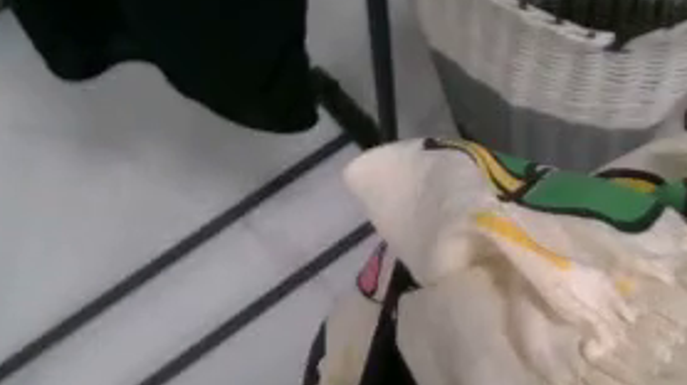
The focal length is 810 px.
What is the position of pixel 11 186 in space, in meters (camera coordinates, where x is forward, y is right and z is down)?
(1.221, -0.490, -0.005)

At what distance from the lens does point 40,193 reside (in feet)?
3.966

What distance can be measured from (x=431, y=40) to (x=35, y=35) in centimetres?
39.7

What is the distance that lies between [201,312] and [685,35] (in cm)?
69.2

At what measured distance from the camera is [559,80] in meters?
0.768

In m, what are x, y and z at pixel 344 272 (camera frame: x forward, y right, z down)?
(1.096, 0.003, 0.113)

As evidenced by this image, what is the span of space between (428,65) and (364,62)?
0.102m

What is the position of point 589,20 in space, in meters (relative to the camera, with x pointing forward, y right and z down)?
(1.121, 0.343, -0.236)

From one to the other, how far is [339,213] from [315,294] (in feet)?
0.428

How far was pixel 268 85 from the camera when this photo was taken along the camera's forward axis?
77.3 cm

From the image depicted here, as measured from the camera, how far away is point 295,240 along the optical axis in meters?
1.132

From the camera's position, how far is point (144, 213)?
1177 millimetres

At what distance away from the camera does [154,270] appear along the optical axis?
112.2cm

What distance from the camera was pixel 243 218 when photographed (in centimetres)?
115.7

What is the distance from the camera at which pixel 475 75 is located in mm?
864

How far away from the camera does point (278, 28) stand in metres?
0.703
